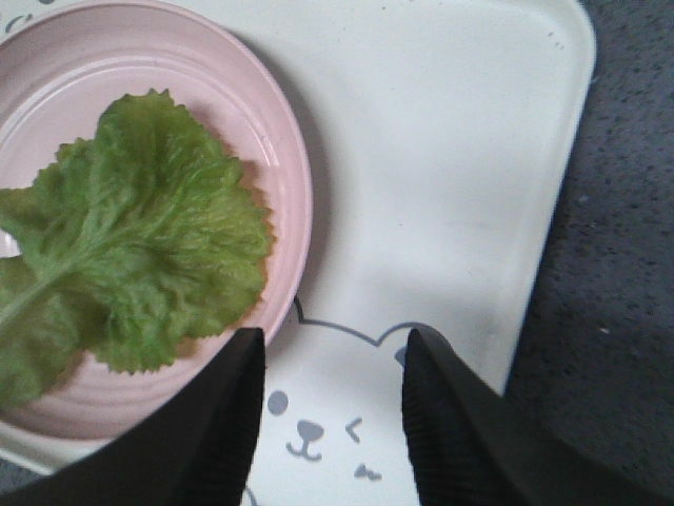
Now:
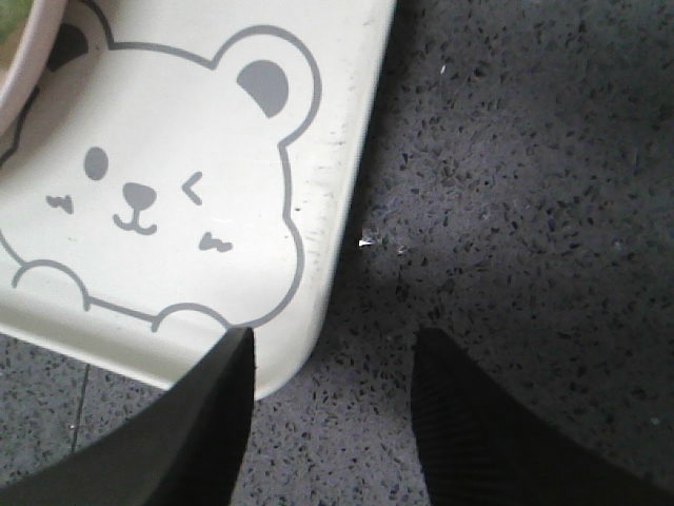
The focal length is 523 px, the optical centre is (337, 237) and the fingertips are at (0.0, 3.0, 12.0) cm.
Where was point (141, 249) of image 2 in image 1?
[307, 472]
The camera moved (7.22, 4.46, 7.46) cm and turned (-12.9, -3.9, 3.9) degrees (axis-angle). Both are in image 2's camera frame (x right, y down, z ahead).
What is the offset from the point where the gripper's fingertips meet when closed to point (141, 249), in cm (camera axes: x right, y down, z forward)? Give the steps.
Same point in image 1: (307, 472)
Lens distortion: small
With the camera's turn undone = (307, 472) rotated by (12.9, 3.9, -3.9) degrees = (355, 342)
Parallax in x = 355 - 141 = 214 px
Pixels from centre = 355 - 337 = 18 px
Depth = (focal length · move right - pixels from centre · move ahead) / parallax = (523 · 7.22 - 18 · 7.46) / 214 = (3776.06 - 134.28) / 214 = 3641.78 / 214 = 17.0 cm
Right of the camera = (x - centre x) · depth / focal length = (141 - 337) · 17.0 / 523 = -6.4 cm
Down from the camera = (y - centre y) · depth / focal length = (249 - 237) · 17.0 / 523 = 0.4 cm
From the fingertips = (right, down, depth) - fingertips = (-6.4, 0.4, 17.0) - (0.0, 3.0, 12.0) = (-6.4, -2.6, 5.0) cm
If I closed now, would that point be between the fingertips? no
